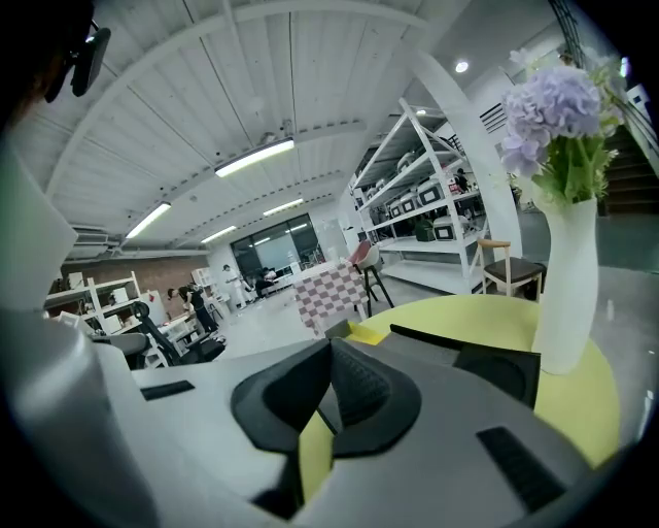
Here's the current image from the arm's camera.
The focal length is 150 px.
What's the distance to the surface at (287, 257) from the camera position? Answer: 496.4 cm
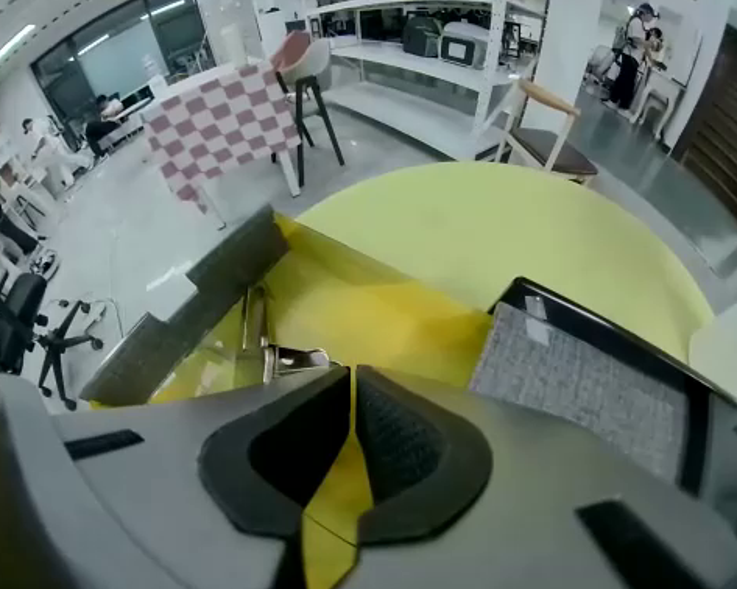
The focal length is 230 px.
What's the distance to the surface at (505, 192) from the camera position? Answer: 25.5 cm
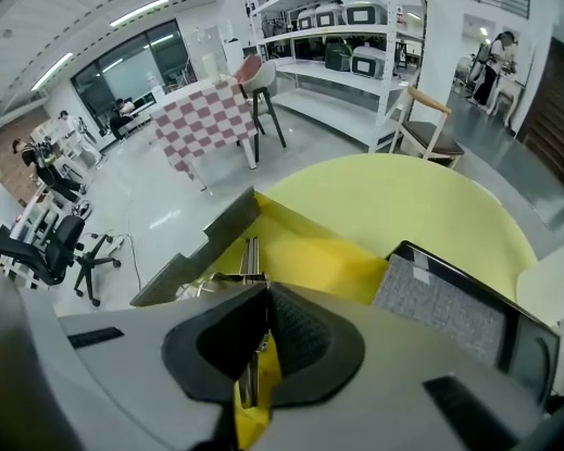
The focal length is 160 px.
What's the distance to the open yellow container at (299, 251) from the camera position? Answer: 20.5 cm
